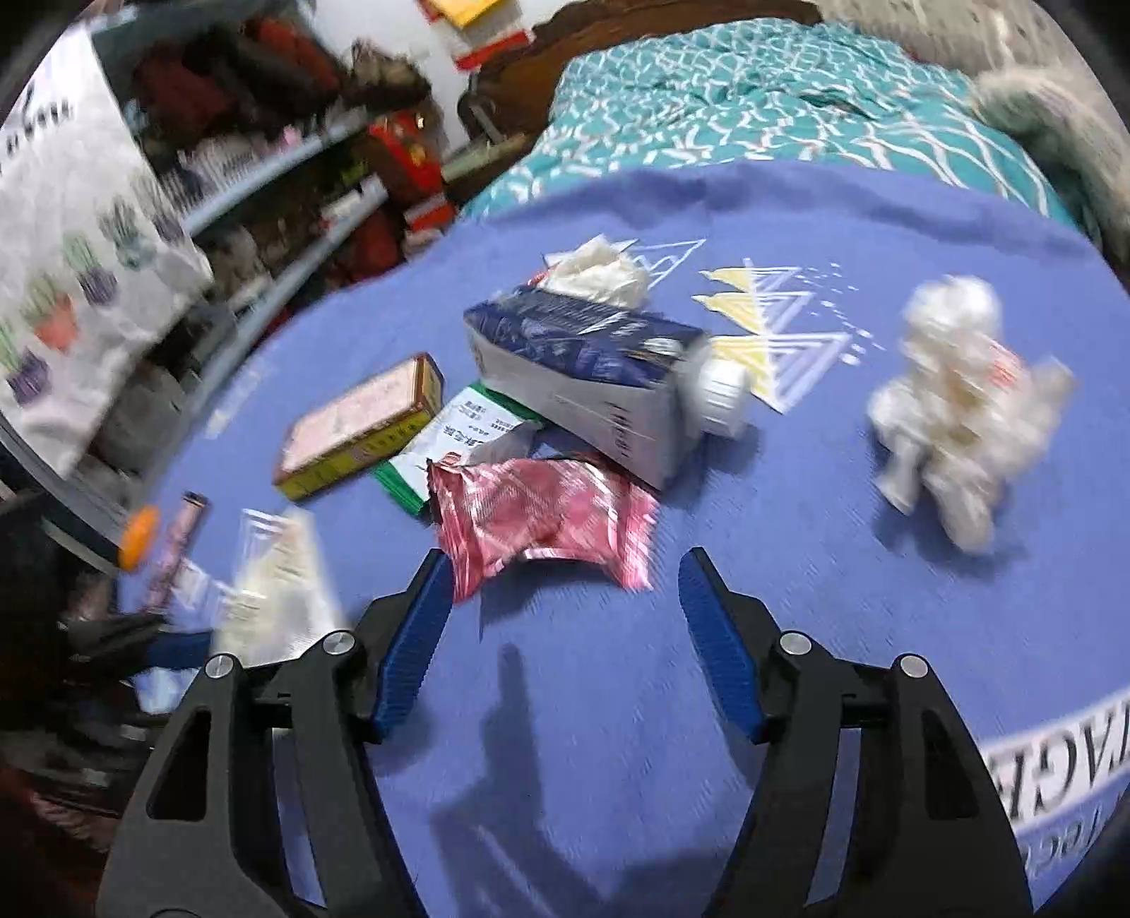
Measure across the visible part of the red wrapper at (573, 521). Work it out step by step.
Actual size ≈ 7.9 cm
Opposite edges: (438, 531), (656, 515)
Apparent size = sqrt((656 - 438)^2 + (531 - 515)^2) = 219 px
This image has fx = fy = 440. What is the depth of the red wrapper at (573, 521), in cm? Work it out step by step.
Distance = focal length * actual size / apparent size = 440 * 7.9 / 219 = 15.9 cm
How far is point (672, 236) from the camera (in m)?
0.31
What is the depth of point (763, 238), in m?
0.27
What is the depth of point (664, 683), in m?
0.12
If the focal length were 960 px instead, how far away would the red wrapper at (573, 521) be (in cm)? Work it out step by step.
Distance = focal length * actual size / apparent size = 960 * 7.9 / 219 = 34.6 cm
